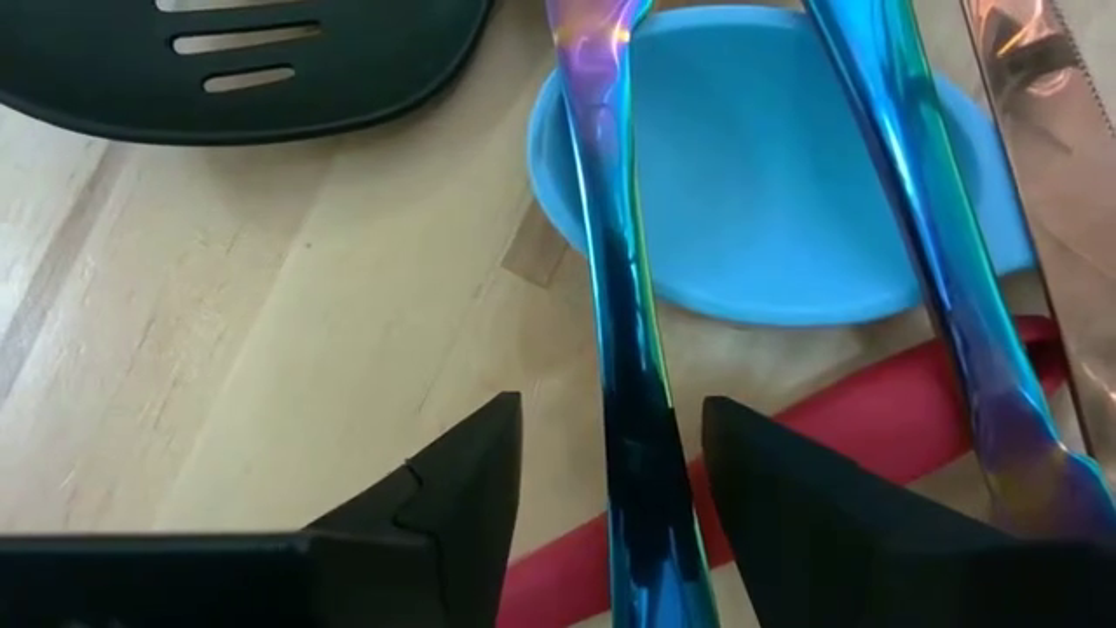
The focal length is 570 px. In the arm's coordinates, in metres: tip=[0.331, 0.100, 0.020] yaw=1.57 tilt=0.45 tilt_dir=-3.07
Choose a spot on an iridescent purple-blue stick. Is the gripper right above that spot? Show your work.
Iridescent purple-blue stick: pixel (614, 299)
Going straight down, the gripper lands at: (615, 417)
Error right in the picture: about 0.000 m
Error up in the picture: about 0.023 m
Picture right, in the arm's axes = (cos(yaw), sin(yaw)) = (cos(1.57), sin(1.57)) = (0.001, 1.000)
Picture up, in the arm's axes = (-sin(yaw), cos(yaw)) = (-1.000, 0.001)
Move = error right * picture right + error up * picture up = 0.000 * (0.001, 1.000) + 0.023 * (-1.000, 0.001) = (-0.023, 0.000) m
New position = tip + move = (0.331, 0.100) + (-0.023, 0.000) = (0.308, 0.100) m
Distance to move = sqrt((-0.023)^2 + 0.000^2) = 0.023 m
Lined up (within 0.02 m)? 0.023 >= 0.02, so no
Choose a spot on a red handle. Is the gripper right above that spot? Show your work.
Red handle: pixel (836, 419)
Going straight down, the gripper lands at: (615, 417)
Error right in the picture: about 0.043 m
Error up in the picture: about -0.001 m
Picture right, in the arm's axes = (cos(yaw), sin(yaw)) = (cos(1.57), sin(1.57)) = (0.001, 1.000)
Picture up, in the arm's axes = (-sin(yaw), cos(yaw)) = (-1.000, 0.001)
Move = error right * picture right + error up * picture up = 0.043 * (0.001, 1.000) + (-0.001) * (-1.000, 0.001) = (0.001, 0.043) m
New position = tip + move = (0.331, 0.100) + (0.001, 0.043) = (0.332, 0.143) m
Distance to move = sqrt(0.001^2 + 0.043^2) = 0.043 m
Lined up (within 0.02 m)? 0.043 >= 0.02, so no
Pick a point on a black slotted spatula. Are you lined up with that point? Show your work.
Black slotted spatula: pixel (244, 63)
Going straight down, the gripper lands at: (615, 417)
Error right in the picture: about -0.088 m
Error up in the picture: about 0.084 m
Picture right, in the arm's axes = (cos(yaw), sin(yaw)) = (cos(1.57), sin(1.57)) = (0.001, 1.000)
Picture up, in the arm's axes = (-sin(yaw), cos(yaw)) = (-1.000, 0.001)
Move = error right * picture right + error up * picture up = -0.088 * (0.001, 1.000) + 0.084 * (-1.000, 0.001) = (-0.084, -0.088) m
New position = tip + move = (0.331, 0.100) + (-0.084, -0.088) = (0.247, 0.012) m
Distance to move = sqrt((-0.084)^2 + (-0.088)^2) = 0.122 m
Lined up (within 0.02 m)? 0.122 >= 0.02, so no
